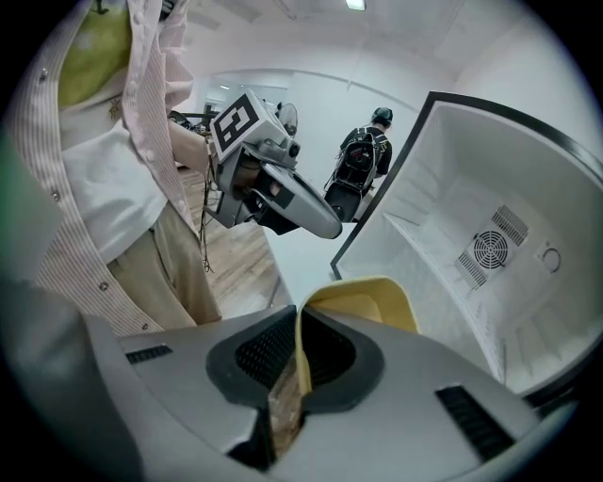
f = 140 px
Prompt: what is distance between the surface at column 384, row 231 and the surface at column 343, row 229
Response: 34.7 centimetres

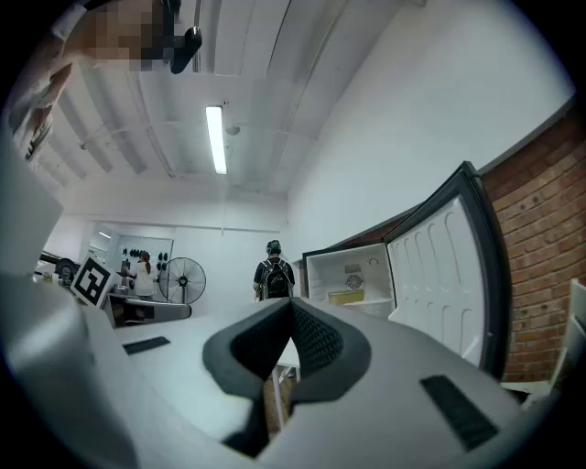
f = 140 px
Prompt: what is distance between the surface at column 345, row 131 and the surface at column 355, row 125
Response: 16.9 centimetres

